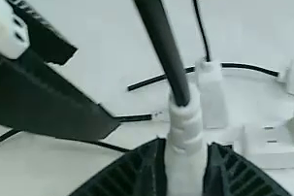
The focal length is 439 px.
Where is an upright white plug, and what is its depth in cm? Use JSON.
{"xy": [182, 126], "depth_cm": 11.5}
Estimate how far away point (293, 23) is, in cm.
42.6
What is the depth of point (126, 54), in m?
0.399
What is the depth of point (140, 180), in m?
0.110
